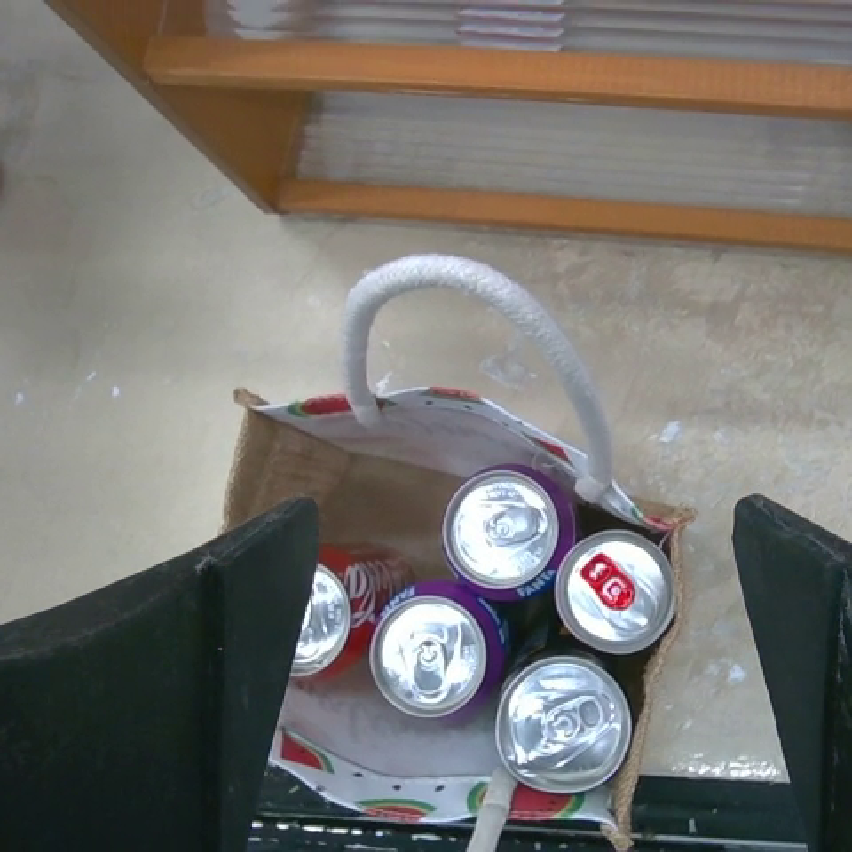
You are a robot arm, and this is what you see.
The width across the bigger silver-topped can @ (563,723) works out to 2.1 inches.
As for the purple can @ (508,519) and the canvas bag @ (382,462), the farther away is the canvas bag.
